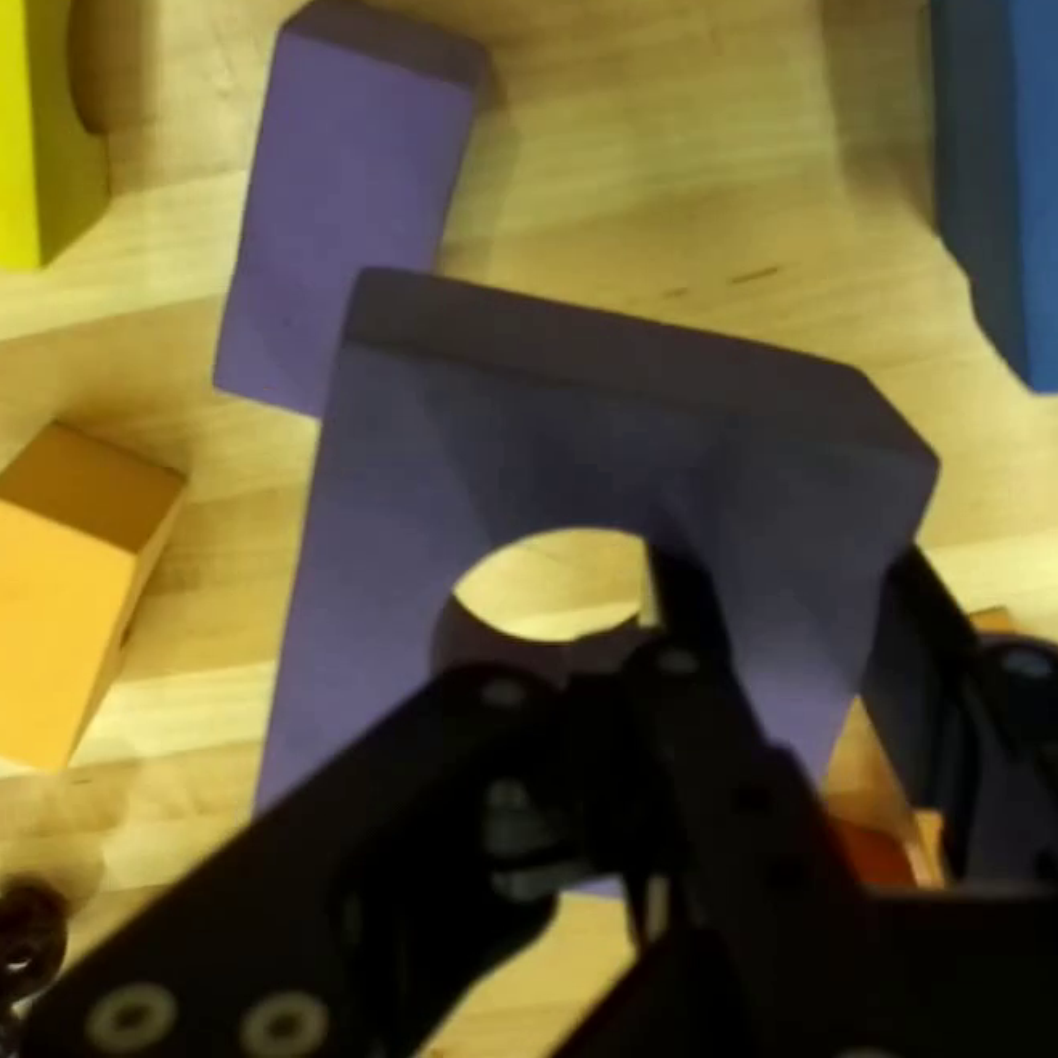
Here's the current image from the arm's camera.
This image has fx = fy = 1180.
Q: How wide should I open the fingers to get around the plain purple block at x=374, y=76, in cm? Reply in plain English.
A: The physical width of the plain purple block at x=374, y=76 comes out to 3.7 cm.
Q: Length of the plain purple block at x=374, y=76 (longest side), in cm? Reply in plain English.
A: The actual length of the plain purple block at x=374, y=76 is close to 8.1 cm.
